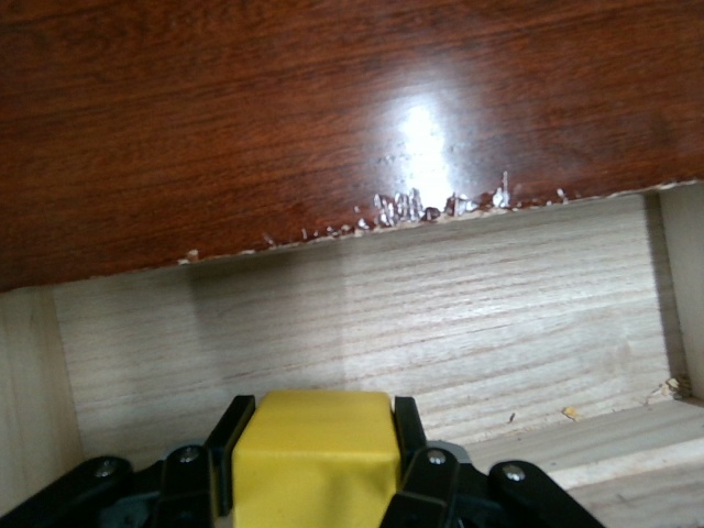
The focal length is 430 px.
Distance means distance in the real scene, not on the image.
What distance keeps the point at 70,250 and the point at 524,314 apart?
0.629 ft

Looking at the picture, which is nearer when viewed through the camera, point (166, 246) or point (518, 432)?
point (166, 246)

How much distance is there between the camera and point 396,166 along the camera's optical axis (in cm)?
12.3

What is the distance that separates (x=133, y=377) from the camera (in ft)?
0.659

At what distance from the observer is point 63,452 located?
187mm

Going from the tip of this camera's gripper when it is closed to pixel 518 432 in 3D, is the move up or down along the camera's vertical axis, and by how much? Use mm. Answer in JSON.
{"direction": "down", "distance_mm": 25}

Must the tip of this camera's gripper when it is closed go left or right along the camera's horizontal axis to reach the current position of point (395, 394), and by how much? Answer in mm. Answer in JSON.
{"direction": "right", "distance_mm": 31}

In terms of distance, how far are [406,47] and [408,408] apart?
0.374 feet

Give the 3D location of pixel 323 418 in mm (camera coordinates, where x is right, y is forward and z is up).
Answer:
(-11, 146, -53)

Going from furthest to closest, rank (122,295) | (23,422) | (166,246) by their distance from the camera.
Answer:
(122,295), (23,422), (166,246)

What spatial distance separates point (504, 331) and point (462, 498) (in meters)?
0.120

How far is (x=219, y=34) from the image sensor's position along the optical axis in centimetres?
12.1

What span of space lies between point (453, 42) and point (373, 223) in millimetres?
59

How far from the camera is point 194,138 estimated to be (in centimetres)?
12.0

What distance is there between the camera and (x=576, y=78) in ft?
0.415

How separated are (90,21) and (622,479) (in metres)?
0.251

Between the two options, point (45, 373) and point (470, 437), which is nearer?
point (45, 373)

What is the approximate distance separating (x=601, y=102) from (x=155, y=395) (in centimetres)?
21.5

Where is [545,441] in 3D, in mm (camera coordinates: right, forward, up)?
(91, 202, -84)

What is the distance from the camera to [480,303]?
21.1cm

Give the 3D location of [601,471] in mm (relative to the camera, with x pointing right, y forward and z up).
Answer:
(104, 178, -87)

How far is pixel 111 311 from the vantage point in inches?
7.87

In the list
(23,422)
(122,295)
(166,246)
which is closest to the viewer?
(166,246)

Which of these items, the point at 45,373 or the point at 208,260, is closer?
the point at 208,260

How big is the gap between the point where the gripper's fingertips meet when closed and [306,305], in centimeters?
6.0

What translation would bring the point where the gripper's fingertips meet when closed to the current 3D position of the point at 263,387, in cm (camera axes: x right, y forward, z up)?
(-3.3, 4.1, 0.1)

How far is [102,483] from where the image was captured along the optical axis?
102 millimetres
